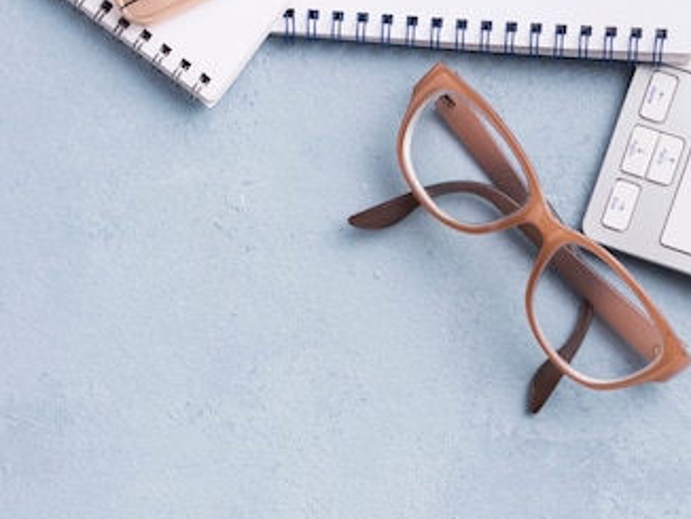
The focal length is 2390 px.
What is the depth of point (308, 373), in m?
0.835
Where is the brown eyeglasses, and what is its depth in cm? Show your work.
Pixel: (567, 259)
Endpoints: (410, 102), (647, 378)
Size in pixels = √((647 − 410)² + (378 − 102)²) = 364 px
True size ≈ 12.7 cm
Distance = focal length × true size / size in pixels = 2390 × 12.7 / 364 = 83.4 cm
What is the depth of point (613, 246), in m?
0.820
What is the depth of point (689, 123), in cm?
81.8
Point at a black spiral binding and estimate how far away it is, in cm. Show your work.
Pixel: (482, 39)
Endpoints: (278, 26), (664, 47)
Size in pixels = √((664 − 278)² + (47 − 26)²) = 387 px
True size ≈ 13.3 cm
Distance = focal length × true size / size in pixels = 2390 × 13.3 / 387 = 82.1 cm
